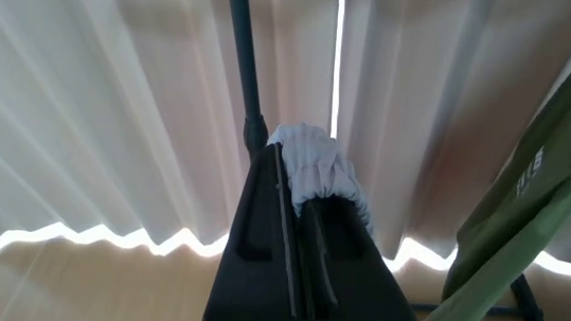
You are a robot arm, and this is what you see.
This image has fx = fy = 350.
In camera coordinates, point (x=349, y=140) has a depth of 79.1cm.
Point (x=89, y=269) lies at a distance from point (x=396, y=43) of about 121.8cm.
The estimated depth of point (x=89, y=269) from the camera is 117.9cm.
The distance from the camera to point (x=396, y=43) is 61.1cm.
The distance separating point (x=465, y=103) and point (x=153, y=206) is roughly 86.8cm.
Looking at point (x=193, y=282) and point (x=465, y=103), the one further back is point (x=193, y=282).
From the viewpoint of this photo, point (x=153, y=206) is 102.8cm away.
